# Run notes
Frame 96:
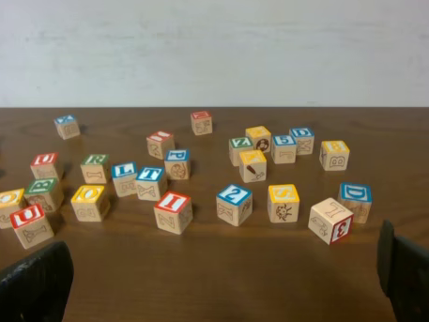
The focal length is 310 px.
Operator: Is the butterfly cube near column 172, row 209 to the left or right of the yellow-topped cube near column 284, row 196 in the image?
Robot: left
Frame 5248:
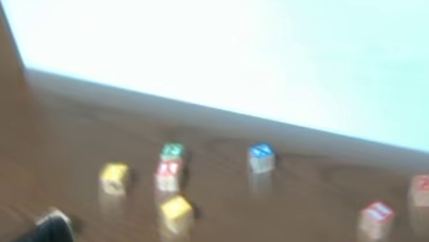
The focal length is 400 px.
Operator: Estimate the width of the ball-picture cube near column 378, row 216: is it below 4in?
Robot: yes
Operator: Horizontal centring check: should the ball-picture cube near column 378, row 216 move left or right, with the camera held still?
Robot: left
